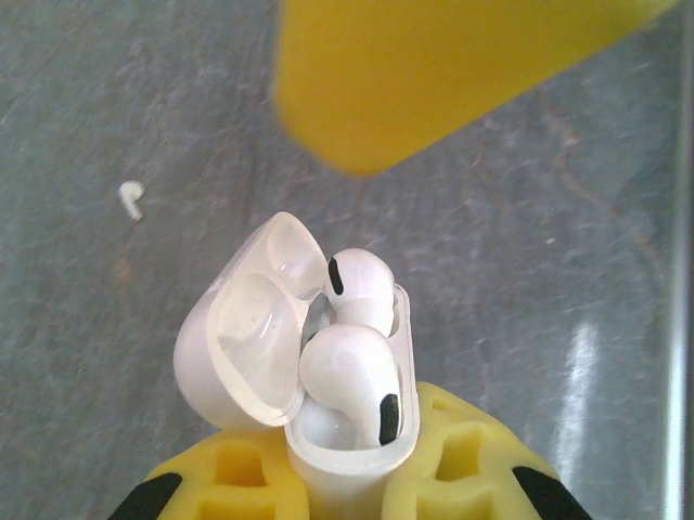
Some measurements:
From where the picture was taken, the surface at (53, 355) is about 28.2 centimeters away.
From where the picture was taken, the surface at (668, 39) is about 38.7 centimeters away.
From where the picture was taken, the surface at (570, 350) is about 26.8 centimeters away.
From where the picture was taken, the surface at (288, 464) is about 6.3 centimeters away.
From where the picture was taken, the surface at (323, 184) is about 33.3 centimeters away.
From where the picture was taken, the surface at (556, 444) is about 24.4 centimeters away.
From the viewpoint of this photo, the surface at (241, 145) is 35.5 centimeters away.
